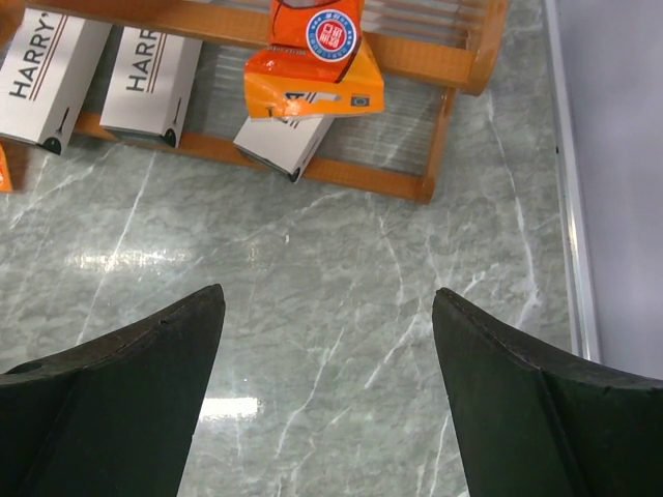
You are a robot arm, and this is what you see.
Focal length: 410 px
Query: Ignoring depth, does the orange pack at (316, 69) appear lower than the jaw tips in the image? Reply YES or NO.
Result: NO
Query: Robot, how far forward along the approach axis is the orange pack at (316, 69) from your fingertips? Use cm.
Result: 12.2
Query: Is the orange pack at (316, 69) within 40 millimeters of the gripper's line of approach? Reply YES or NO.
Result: YES
